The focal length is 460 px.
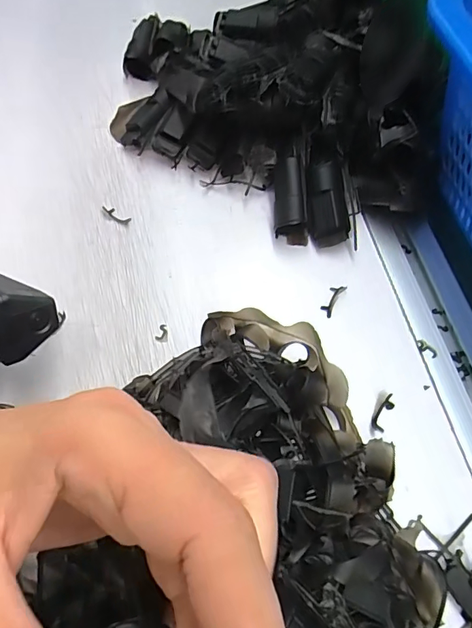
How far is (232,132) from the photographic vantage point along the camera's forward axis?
30.9 cm

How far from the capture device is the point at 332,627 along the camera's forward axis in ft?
0.534

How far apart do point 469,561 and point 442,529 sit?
16 mm

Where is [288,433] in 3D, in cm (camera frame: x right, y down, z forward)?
(2.5, 5.6, 21.5)

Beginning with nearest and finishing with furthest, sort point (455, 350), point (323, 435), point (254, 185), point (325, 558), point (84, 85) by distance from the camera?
point (325, 558)
point (323, 435)
point (455, 350)
point (254, 185)
point (84, 85)

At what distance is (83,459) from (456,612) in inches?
7.55

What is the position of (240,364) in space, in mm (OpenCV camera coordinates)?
(2, 25, 222)

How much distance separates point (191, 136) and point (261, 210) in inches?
2.80

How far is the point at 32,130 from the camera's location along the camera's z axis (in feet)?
3.427

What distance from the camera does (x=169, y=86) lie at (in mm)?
338

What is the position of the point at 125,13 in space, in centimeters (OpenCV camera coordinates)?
(-17.6, -47.9, 72.6)

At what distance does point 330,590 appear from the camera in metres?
0.169

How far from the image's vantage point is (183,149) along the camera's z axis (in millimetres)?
321

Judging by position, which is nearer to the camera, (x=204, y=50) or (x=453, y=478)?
(x=453, y=478)

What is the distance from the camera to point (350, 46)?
1.093ft

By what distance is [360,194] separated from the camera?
29.9 centimetres

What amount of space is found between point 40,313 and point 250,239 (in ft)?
0.475

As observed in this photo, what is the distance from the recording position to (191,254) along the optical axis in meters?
0.294

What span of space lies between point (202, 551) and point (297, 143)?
262 mm

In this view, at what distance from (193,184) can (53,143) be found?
2.877 feet

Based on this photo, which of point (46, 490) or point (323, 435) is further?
point (323, 435)

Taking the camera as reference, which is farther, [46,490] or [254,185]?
[254,185]

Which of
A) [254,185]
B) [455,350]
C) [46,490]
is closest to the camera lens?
[46,490]
